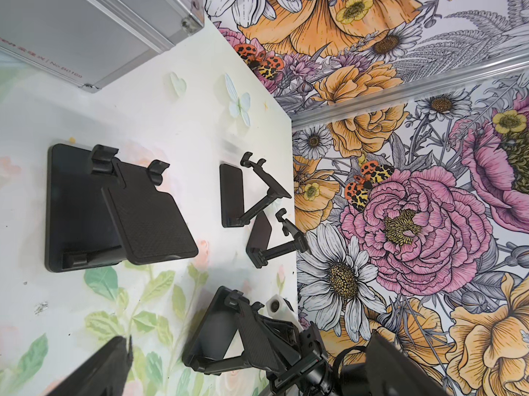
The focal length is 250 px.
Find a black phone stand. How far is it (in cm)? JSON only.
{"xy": [114, 220], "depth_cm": 18.6}
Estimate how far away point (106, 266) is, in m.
0.267
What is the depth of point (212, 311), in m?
0.378
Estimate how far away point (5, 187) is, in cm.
20.4
